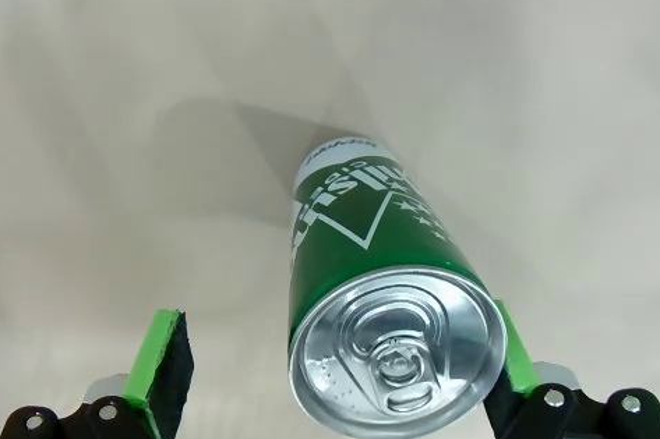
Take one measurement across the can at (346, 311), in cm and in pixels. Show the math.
Actual size ≈ 4.7 cm
Endpoints: (287, 354), (450, 238)
Size in the image = √((450 - 287)² + (354 - 238)²) = 200 px
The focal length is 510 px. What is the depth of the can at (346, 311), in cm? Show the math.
Distance = focal length · actual size / size in the image = 510 · 4.7 / 200 = 12.0 cm
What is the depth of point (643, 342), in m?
0.291
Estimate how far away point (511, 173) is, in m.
0.242
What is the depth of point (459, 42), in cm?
22.0
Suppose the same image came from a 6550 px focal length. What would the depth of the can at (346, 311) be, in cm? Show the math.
Distance = focal length · actual size / size in the image = 6550 · 4.7 / 200 = 153.9 cm
